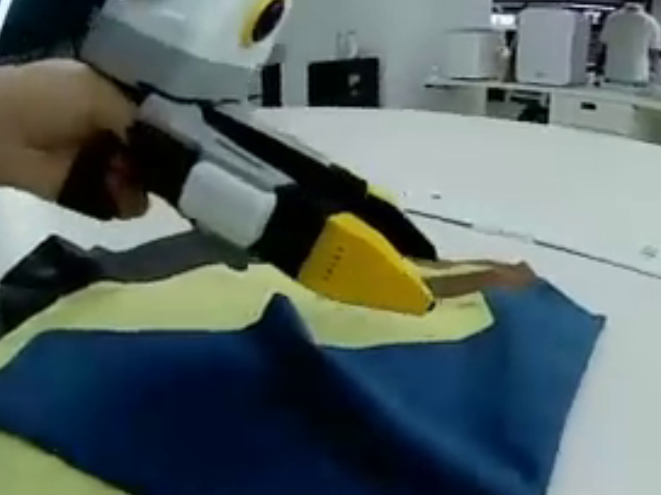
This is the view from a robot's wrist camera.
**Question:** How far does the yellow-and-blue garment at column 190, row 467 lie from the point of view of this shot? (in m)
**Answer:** Roughly 0.176 metres from the viewpoint.

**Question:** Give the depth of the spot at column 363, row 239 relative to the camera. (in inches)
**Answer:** Roughly 6.8 inches.

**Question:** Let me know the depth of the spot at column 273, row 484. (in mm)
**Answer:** 163 millimetres from the camera.

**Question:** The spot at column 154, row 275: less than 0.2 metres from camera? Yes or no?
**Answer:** no

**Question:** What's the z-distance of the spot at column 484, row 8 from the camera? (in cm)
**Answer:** It's 308.6 centimetres away.

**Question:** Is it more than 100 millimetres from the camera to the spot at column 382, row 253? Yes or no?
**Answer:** yes

